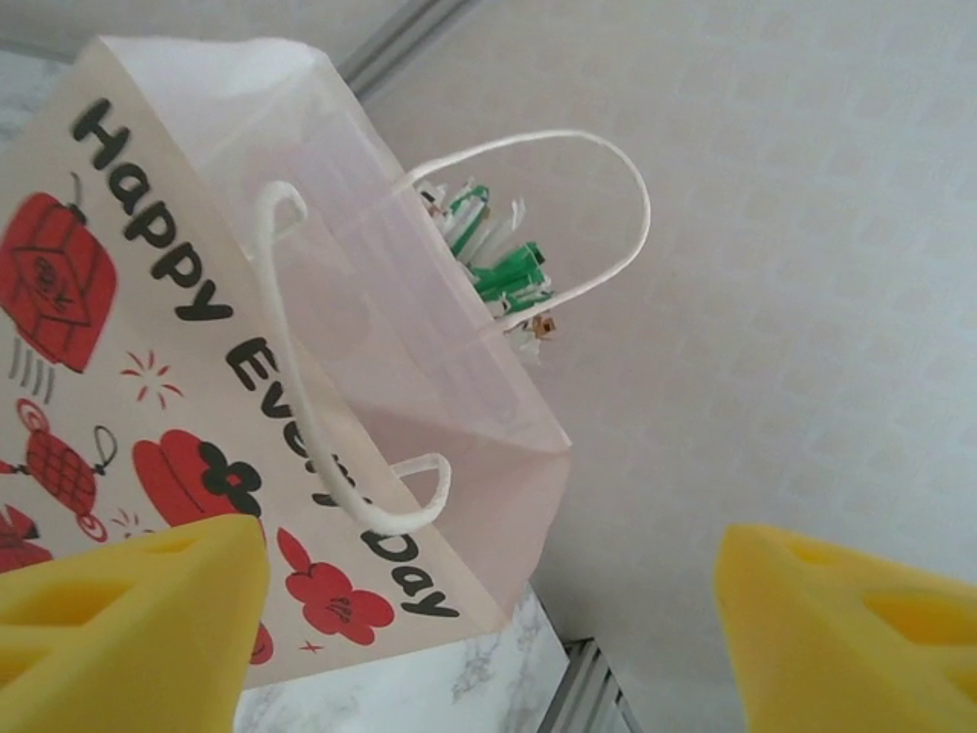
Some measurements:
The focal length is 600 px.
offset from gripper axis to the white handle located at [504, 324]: 0.004 m to the right, 0.046 m down
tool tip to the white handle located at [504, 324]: 0.184 m
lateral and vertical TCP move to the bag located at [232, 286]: 0.074 m to the left, 0.009 m up
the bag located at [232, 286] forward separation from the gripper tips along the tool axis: 0.087 m
